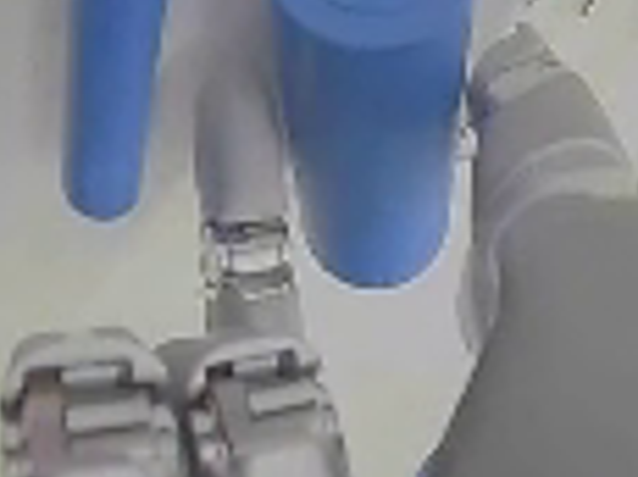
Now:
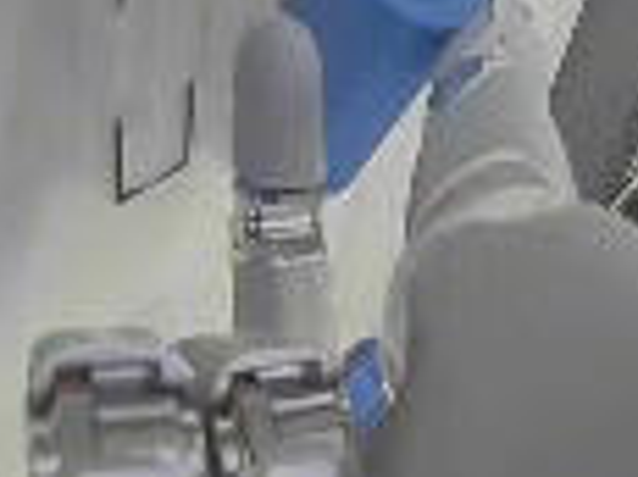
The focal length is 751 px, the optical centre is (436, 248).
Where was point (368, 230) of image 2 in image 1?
hidden
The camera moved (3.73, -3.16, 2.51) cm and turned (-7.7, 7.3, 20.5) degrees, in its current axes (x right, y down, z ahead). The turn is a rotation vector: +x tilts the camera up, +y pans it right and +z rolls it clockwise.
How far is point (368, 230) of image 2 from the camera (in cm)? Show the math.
Match in image 1: hidden, so can't triangulate
Depth ~ 28.1 cm
